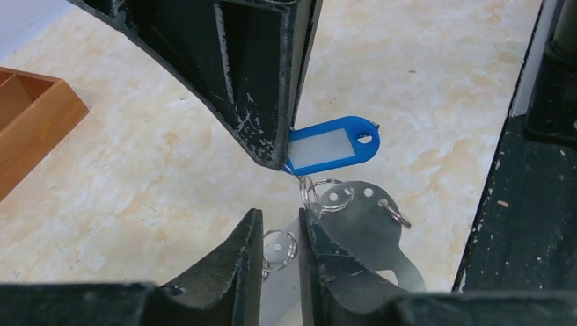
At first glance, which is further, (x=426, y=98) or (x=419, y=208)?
(x=426, y=98)

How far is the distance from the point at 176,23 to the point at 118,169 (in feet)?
0.88

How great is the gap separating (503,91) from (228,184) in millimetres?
240

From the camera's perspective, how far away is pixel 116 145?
0.39 m

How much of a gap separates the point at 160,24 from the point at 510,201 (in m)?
0.24

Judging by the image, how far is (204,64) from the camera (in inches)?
5.60

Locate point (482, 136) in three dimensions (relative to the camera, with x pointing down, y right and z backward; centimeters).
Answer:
(-2.0, 14.7, -29.1)

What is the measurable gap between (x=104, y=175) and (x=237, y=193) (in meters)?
0.15

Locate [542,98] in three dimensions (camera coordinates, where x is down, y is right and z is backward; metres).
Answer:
(-0.049, 0.192, -0.290)

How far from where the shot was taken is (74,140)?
1.348ft

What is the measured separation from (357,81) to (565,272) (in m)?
0.22

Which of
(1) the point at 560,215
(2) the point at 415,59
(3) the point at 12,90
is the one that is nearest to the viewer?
(1) the point at 560,215

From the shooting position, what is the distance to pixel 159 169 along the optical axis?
35.0cm

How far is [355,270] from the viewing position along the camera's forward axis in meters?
0.09

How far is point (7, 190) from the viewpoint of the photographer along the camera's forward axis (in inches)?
14.86

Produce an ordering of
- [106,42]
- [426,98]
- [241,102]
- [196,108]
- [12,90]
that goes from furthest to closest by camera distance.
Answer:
[106,42] > [12,90] > [196,108] > [426,98] > [241,102]

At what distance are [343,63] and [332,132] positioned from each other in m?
0.25

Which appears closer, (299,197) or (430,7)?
(299,197)

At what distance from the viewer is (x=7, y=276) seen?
1.014 feet

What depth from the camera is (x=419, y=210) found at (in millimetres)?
263

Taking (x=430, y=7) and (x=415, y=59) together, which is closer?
(x=415, y=59)

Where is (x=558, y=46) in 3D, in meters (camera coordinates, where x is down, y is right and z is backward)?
(-0.092, 0.213, -0.303)

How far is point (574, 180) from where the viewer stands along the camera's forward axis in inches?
9.76
